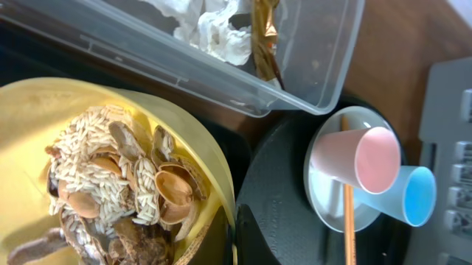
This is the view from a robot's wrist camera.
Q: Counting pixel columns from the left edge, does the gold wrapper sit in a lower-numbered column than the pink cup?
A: Yes
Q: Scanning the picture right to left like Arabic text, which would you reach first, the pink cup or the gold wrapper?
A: The pink cup
